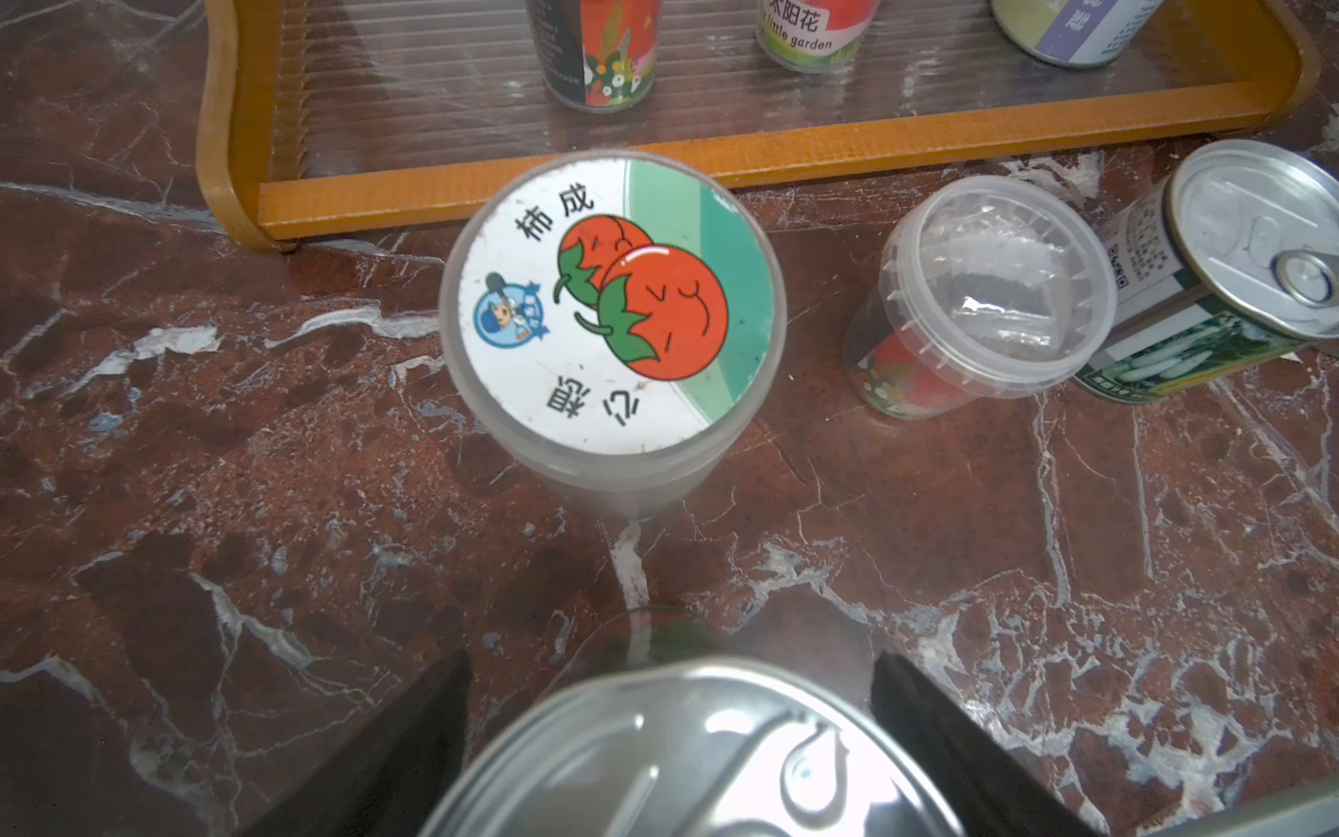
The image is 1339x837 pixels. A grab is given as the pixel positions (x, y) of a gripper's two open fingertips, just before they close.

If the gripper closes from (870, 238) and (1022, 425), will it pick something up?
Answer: Yes

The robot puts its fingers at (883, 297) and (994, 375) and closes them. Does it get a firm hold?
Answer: No

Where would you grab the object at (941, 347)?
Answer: [[861, 236], [1031, 427]]

